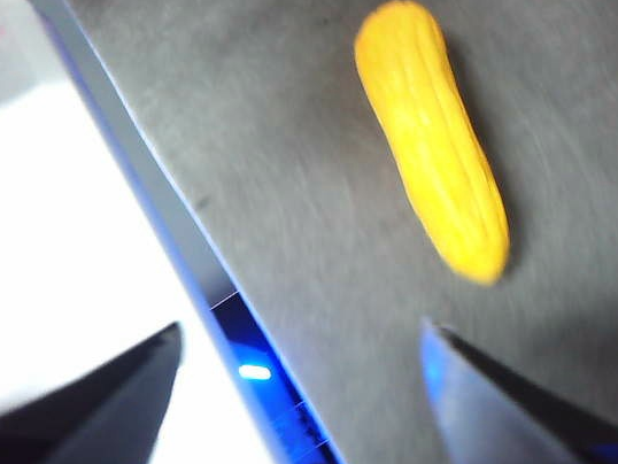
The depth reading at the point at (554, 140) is 0.247 m.
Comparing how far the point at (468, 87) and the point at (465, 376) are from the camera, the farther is the point at (468, 87).
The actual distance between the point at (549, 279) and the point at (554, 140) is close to 0.067 m.
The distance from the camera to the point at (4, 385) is 0.293 m.
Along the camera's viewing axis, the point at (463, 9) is 0.270 m out.
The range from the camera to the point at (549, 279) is 0.236 m.
